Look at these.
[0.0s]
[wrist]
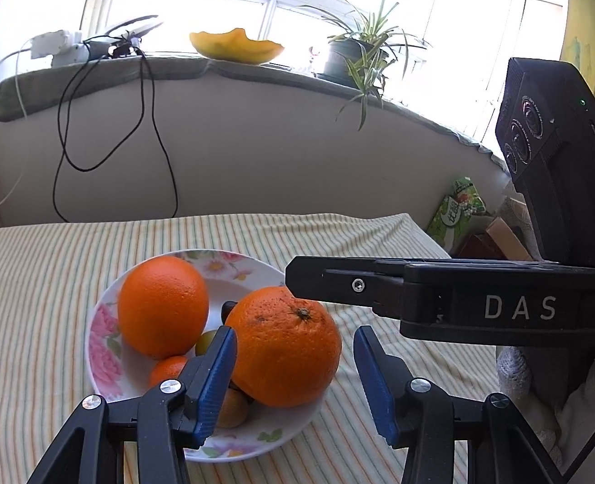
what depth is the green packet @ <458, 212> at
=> 0.736 m
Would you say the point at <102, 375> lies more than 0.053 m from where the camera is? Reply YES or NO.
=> YES
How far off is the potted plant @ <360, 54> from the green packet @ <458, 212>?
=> 0.545 m
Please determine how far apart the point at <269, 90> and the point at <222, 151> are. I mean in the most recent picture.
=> 0.136 m
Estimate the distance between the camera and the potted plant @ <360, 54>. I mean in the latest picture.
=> 0.423 m
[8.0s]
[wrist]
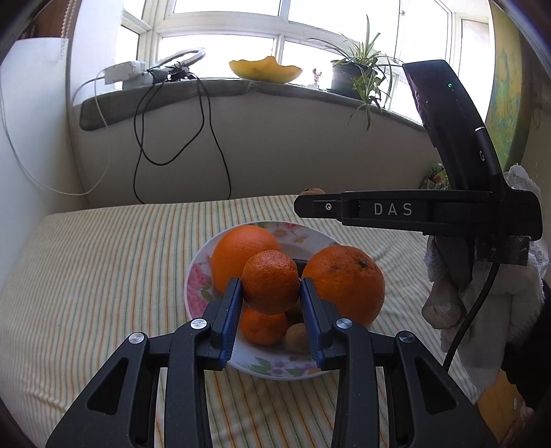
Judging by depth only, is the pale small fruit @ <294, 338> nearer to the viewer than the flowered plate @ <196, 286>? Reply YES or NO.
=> YES
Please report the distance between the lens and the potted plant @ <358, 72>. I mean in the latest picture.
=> 0.376 m
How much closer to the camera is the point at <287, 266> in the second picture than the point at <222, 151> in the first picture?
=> 0.370 m
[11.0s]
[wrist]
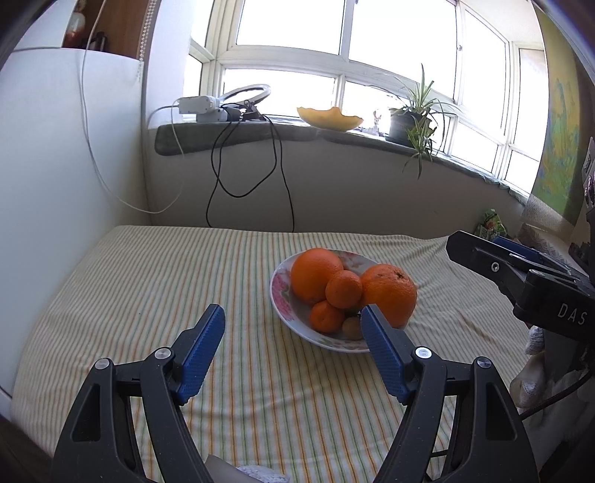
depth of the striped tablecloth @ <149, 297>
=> 0.254 m
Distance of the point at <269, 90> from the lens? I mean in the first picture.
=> 0.440 m
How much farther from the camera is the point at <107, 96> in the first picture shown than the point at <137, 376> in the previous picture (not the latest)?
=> 0.282 m
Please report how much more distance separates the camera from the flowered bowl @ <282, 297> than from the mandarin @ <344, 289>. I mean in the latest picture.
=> 0.043 m
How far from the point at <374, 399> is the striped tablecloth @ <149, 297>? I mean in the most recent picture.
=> 0.292 m
